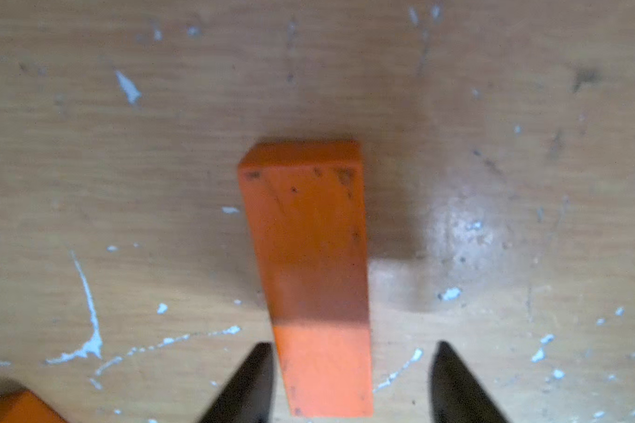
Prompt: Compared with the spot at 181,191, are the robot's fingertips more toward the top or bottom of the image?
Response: bottom

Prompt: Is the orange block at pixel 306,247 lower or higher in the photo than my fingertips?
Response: higher

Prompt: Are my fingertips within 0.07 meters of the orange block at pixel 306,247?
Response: yep

